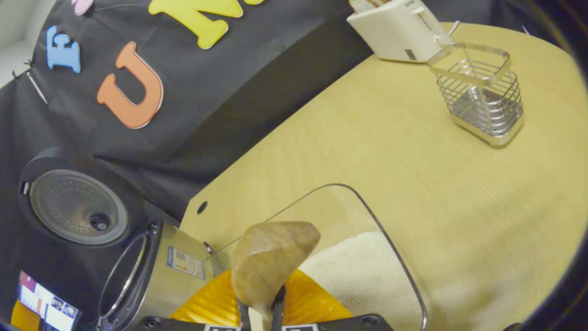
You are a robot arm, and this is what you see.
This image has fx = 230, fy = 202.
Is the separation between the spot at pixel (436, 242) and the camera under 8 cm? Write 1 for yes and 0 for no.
0

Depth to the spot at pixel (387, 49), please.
46.3 cm

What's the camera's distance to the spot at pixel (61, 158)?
21.0 cm

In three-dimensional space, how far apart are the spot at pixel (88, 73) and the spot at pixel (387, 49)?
99.8 cm

